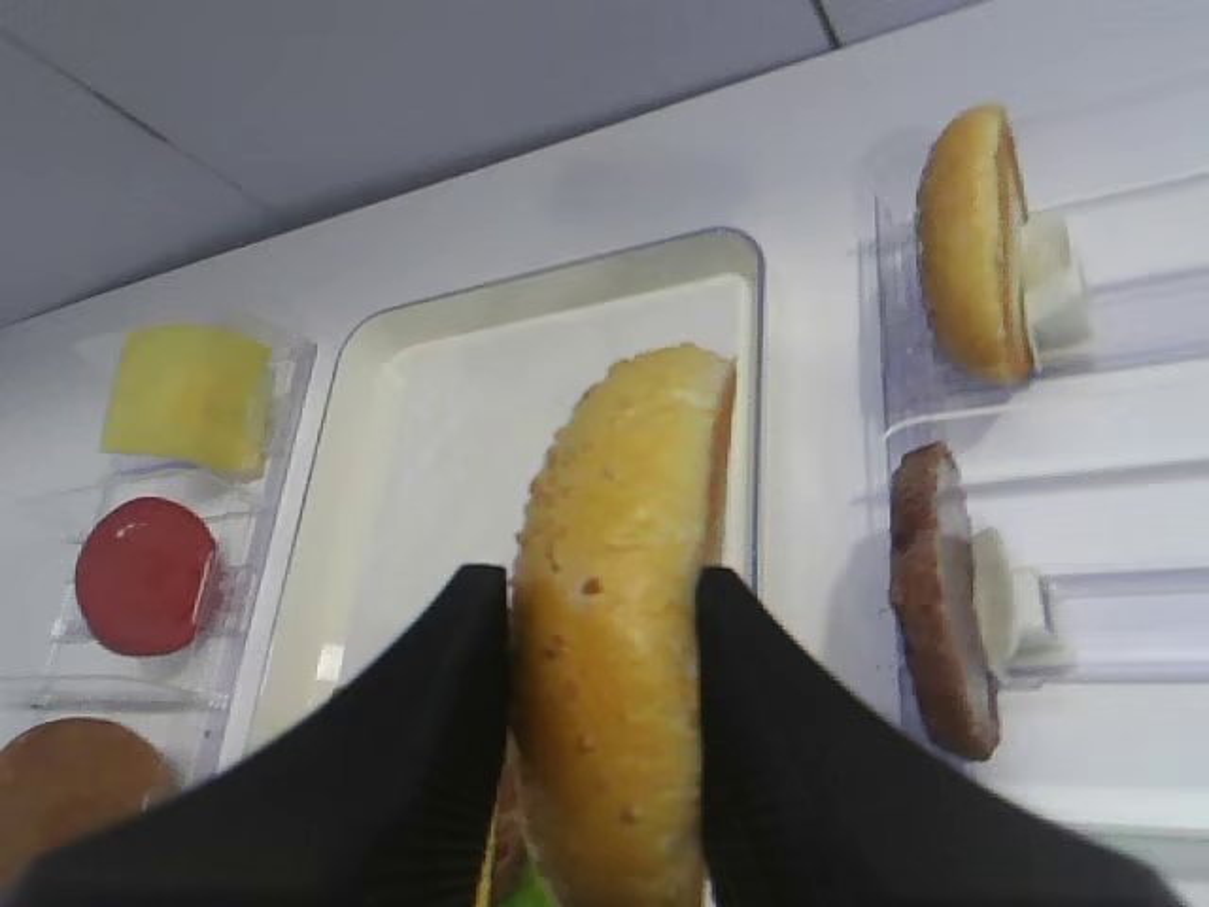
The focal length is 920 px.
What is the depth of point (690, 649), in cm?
10.6
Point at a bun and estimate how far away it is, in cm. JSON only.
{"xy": [624, 514], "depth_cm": 11.1}
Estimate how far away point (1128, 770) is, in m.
0.280
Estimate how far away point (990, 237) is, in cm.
27.4
